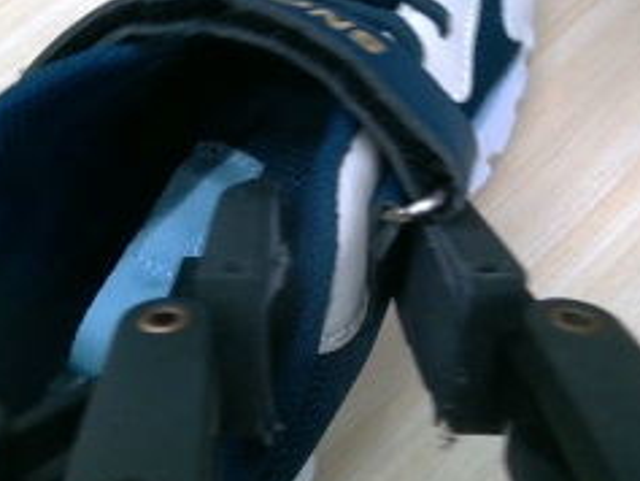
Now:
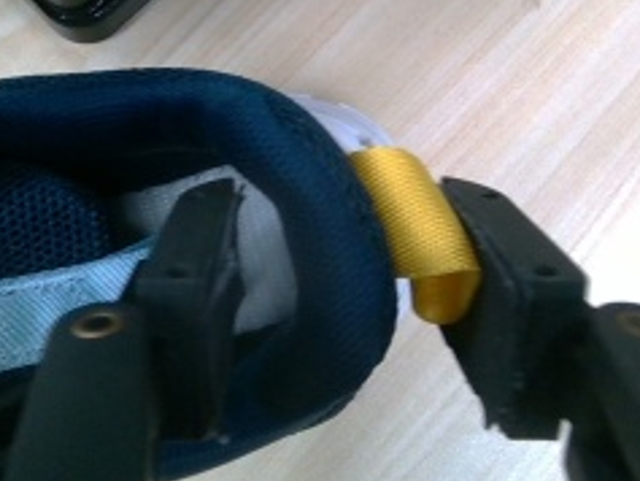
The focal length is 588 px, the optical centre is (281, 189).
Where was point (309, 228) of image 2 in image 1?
moved
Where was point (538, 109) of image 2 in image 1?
out of view
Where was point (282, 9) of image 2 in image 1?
out of view
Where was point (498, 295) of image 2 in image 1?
on the gripper
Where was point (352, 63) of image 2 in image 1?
out of view
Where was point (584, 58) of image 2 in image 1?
out of view
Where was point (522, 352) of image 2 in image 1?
on the gripper
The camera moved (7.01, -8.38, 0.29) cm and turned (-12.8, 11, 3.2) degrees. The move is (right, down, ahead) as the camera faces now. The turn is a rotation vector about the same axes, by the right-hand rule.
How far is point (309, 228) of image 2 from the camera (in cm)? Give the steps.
Same point in image 1: it moved, so can't triangulate
Depth by eye ≈ 8.0 cm
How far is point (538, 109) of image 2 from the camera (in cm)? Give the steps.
Same point in image 1: out of view, so can't triangulate
Depth by eye ≈ 19.3 cm
